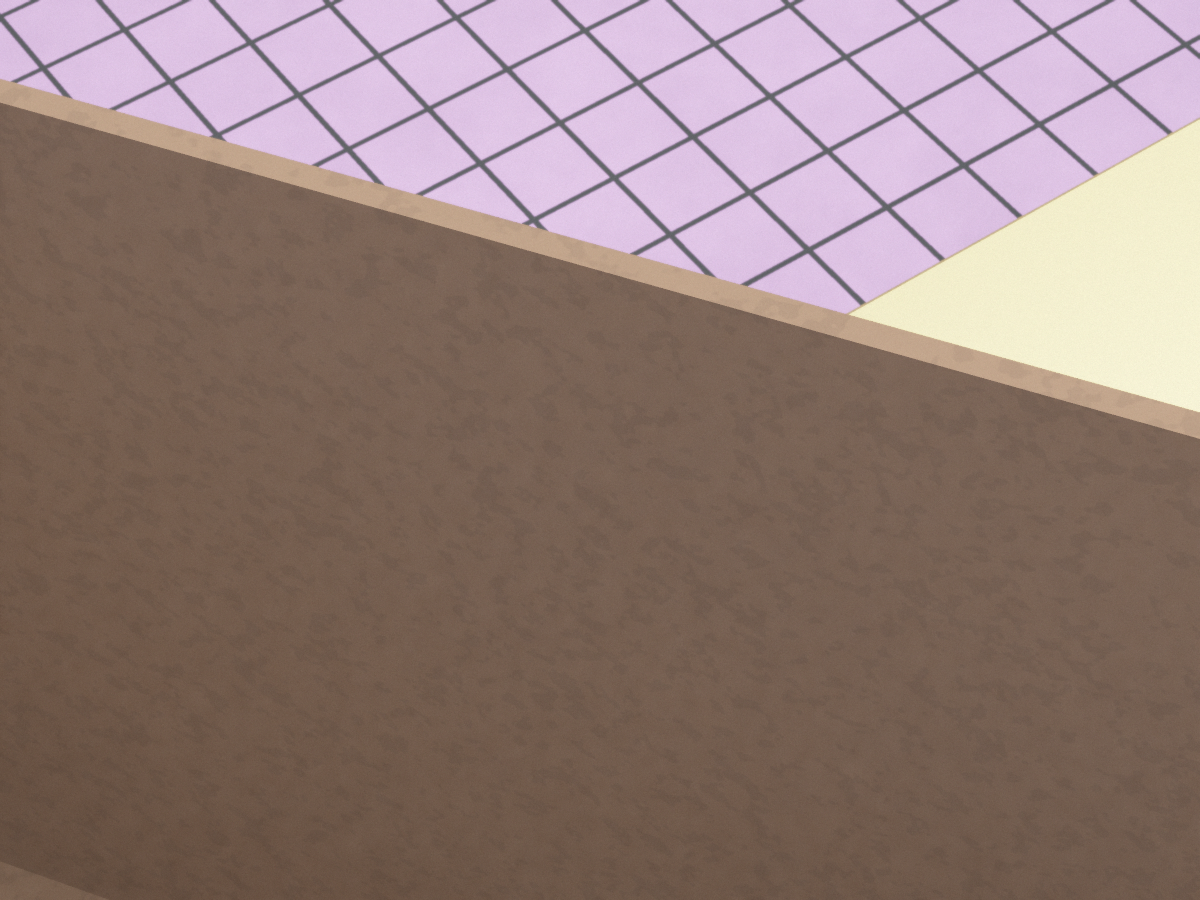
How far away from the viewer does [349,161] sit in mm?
1726

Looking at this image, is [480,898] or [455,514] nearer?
[455,514]

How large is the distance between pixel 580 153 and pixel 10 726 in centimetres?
117.9

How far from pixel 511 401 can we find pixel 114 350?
66 mm

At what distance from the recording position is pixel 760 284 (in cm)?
165.9

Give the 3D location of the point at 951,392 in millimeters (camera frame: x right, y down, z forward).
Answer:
(44, -7, 398)

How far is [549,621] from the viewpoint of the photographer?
473 millimetres

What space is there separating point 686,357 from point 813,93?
4.425 ft

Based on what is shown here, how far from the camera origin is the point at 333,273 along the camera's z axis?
43.0cm

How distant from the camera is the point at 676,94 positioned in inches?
68.87

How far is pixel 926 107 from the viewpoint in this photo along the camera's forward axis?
5.696 feet

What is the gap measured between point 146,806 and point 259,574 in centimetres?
9.1

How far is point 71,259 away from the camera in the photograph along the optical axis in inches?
17.79

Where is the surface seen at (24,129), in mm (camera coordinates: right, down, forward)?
(-78, -43, 433)

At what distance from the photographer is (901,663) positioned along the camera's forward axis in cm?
44.6

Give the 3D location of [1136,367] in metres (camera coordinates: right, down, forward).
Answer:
(0.114, -0.018, 0.683)

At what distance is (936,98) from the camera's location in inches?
68.52

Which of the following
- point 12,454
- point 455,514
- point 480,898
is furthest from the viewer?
point 480,898

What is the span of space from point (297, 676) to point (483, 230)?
0.125 metres

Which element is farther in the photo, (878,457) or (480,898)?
(480,898)

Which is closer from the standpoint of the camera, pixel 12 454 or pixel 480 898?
pixel 12 454

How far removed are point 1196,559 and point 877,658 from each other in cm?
5.9

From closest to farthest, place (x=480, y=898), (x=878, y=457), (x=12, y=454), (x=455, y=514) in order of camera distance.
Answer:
1. (x=878, y=457)
2. (x=455, y=514)
3. (x=12, y=454)
4. (x=480, y=898)
